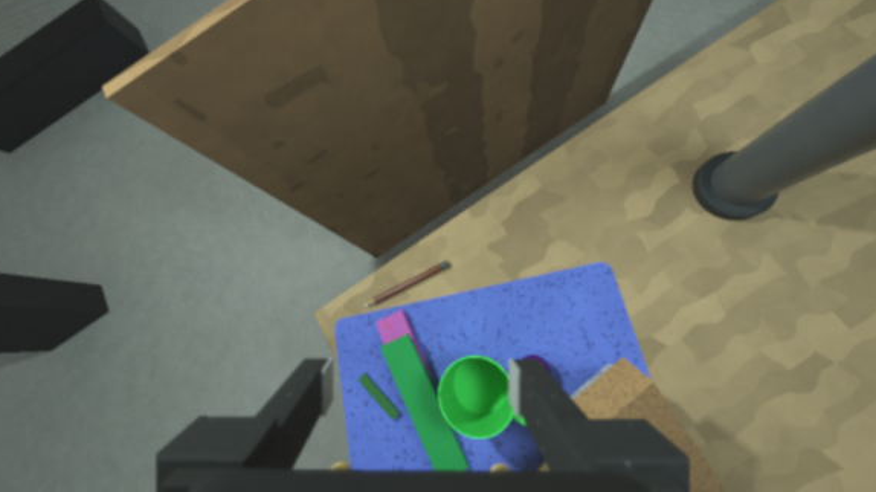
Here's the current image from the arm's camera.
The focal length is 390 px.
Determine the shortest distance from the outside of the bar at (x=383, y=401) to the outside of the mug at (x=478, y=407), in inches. 3.0 inches.
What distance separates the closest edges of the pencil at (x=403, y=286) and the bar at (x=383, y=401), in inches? 3.6 inches.
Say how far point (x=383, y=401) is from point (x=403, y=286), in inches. 6.0 inches.
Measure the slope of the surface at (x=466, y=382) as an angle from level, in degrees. 0 deg.
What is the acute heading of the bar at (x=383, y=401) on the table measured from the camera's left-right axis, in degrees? 43 deg.
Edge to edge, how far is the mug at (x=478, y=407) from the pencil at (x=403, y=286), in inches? 4.7 inches.
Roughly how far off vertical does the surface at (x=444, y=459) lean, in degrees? 79 deg.
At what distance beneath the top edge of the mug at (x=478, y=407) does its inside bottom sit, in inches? 3.8 inches.
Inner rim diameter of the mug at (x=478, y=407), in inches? 3.1 inches.
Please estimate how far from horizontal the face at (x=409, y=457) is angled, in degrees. 0 deg.
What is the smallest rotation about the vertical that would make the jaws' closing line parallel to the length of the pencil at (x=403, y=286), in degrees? 25 deg.
